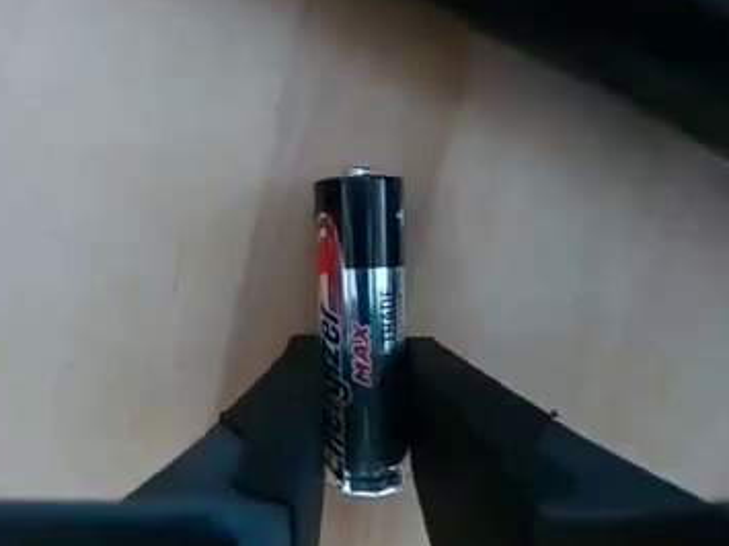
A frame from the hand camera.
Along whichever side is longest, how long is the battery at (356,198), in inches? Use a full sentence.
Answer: The object referred to as the battery at (356,198) is roughly 2.0 in long.
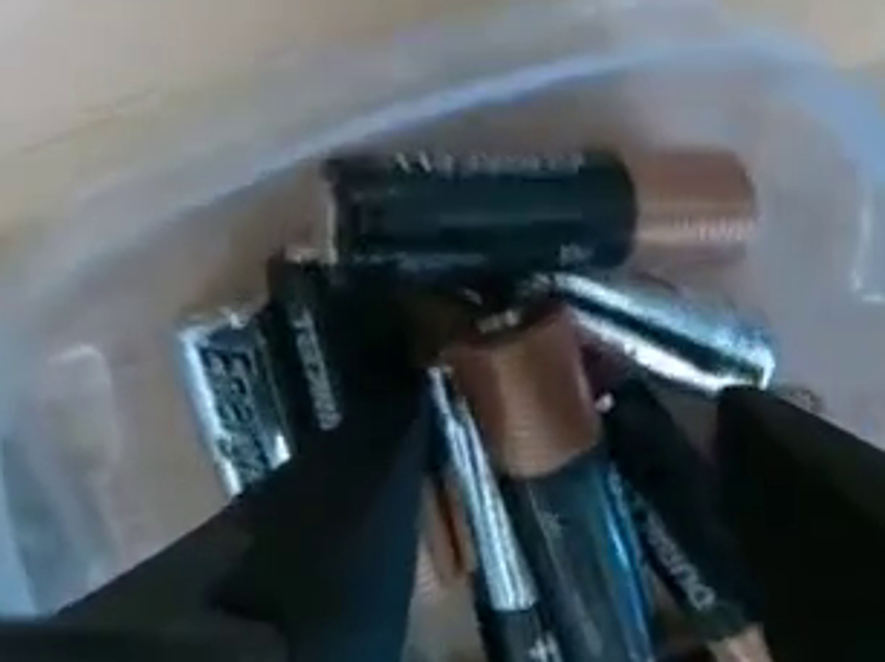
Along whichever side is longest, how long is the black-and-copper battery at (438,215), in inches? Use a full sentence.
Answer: The object referred to as the black-and-copper battery at (438,215) is roughly 2.2 in long.
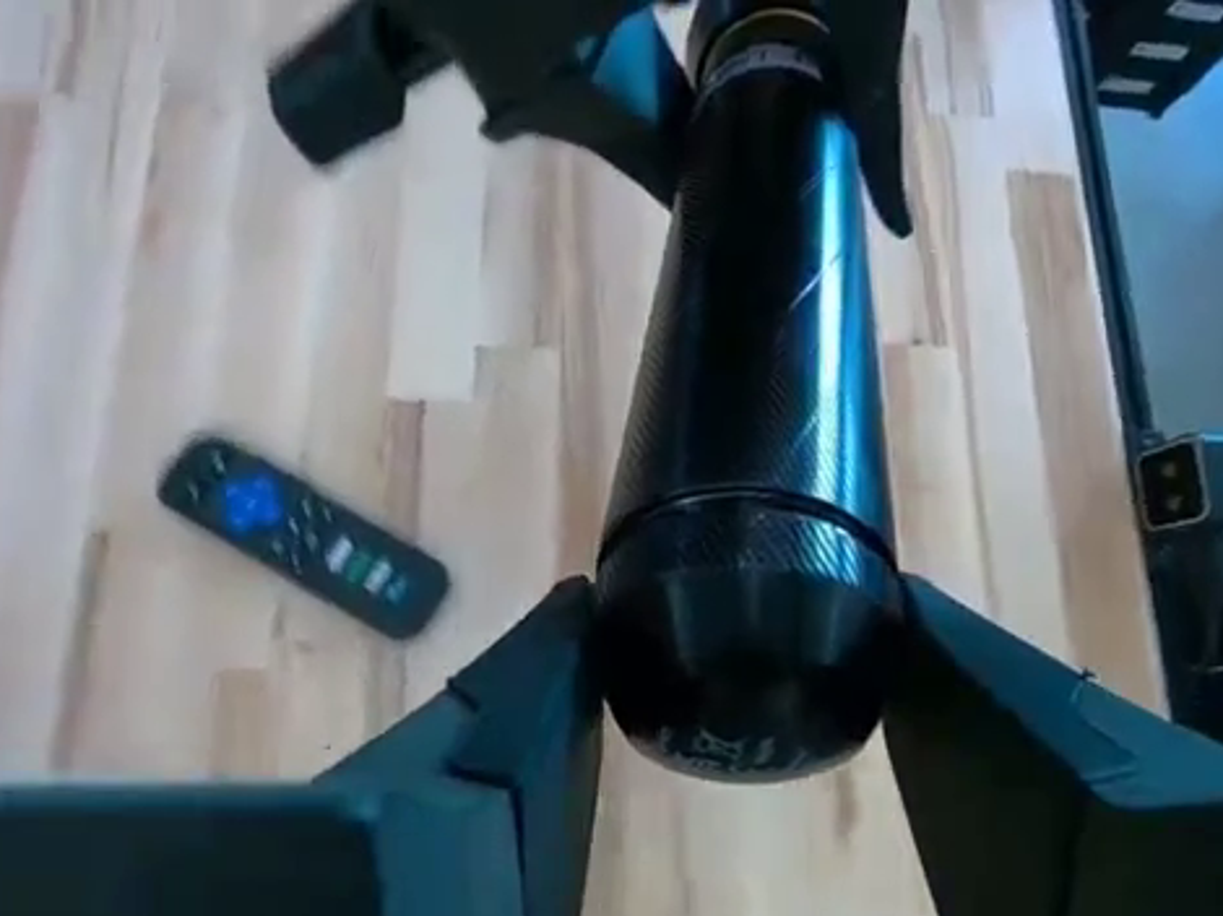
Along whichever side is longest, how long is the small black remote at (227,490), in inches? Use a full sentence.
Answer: The object referred to as the small black remote at (227,490) is roughly 5.5 in long.
